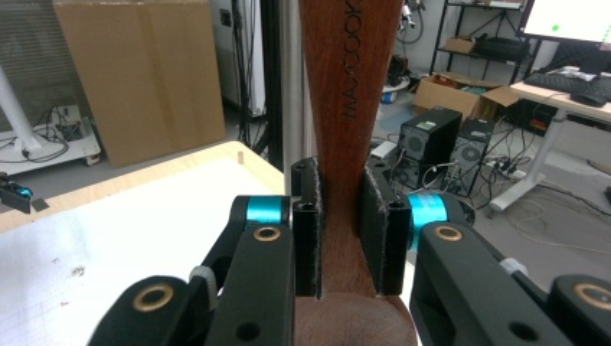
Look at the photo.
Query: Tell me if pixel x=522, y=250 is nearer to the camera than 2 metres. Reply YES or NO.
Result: YES
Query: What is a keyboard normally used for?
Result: It is normally used for typing text and commands into a computer.
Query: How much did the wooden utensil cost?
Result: I can't tell its price from the photo.
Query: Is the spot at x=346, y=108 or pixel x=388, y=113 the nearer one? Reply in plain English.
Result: The spot at x=346, y=108 is closer to the camera.
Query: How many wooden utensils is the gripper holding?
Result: The gripper is holding one wooden utensil.
